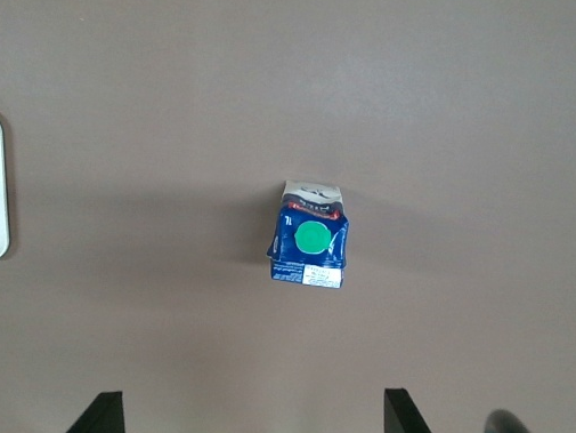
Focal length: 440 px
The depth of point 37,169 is 62.2cm.
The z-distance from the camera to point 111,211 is 63.3cm.
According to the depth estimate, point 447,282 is 65.1cm from the camera.
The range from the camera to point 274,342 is 67.0cm.
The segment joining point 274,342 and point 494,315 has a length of 33.5cm.
